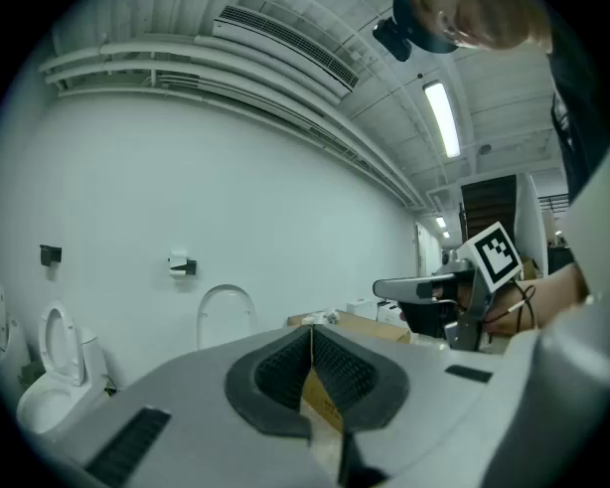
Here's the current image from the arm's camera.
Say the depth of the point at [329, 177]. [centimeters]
Around 172.0 centimeters.
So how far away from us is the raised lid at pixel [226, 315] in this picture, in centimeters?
Around 78.0 centimeters.
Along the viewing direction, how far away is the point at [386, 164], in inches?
Close to 75.8 inches.
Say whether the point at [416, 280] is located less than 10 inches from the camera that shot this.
Yes.
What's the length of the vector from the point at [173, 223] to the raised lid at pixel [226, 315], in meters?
0.705 meters or so.
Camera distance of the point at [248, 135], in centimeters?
It's roughly 118.9 centimeters from the lens.
